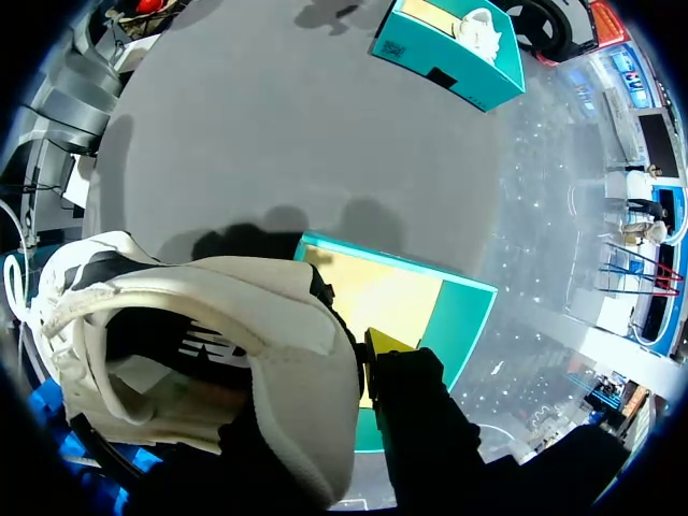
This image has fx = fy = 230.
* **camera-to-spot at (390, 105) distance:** 37.3 centimeters.
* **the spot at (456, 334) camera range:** 33.8 centimeters.
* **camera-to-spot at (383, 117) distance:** 37.4 centimeters.
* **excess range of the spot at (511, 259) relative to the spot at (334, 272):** 7.6 centimeters.
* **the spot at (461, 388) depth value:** 49.4 centimeters.
